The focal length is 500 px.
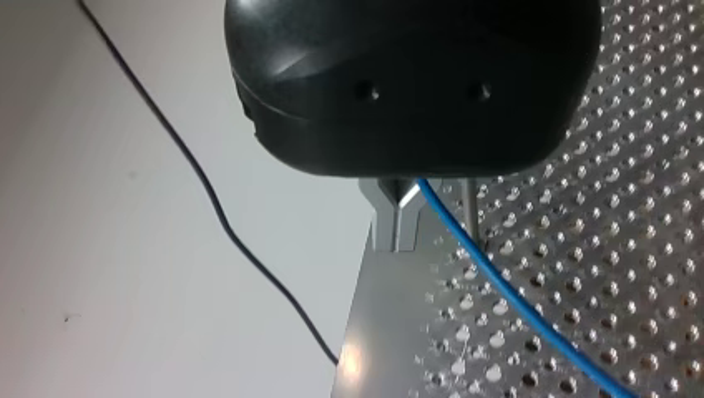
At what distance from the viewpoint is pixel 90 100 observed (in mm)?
1523

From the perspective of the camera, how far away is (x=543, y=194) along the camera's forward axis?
332 mm

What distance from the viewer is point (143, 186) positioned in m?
1.318

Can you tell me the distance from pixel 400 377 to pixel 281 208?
884mm

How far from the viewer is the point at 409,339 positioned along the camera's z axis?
0.311m

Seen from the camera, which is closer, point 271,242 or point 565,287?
point 565,287

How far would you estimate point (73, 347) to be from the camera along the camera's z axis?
114.4cm

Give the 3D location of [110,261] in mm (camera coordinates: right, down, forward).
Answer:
(-601, 113, 1232)

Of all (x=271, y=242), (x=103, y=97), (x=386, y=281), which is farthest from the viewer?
(x=103, y=97)

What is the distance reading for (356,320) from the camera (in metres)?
0.324

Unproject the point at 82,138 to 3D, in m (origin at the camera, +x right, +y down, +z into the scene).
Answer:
(-0.792, -0.220, 1.457)

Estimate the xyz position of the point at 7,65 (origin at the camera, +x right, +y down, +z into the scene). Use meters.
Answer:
(-1.190, -0.508, 1.710)

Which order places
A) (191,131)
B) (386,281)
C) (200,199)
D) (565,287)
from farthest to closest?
(191,131) → (200,199) → (386,281) → (565,287)

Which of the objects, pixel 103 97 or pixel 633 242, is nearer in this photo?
pixel 633 242

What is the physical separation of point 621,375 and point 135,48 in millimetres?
1648

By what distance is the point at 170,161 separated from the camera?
133.2 centimetres

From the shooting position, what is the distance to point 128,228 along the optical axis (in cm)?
126.6

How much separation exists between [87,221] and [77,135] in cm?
31.8

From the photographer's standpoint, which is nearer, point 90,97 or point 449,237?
point 449,237

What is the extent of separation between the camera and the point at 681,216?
1.003ft

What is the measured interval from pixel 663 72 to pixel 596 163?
0.292ft

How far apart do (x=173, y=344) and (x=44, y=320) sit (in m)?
0.359

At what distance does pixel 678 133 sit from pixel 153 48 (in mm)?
1541
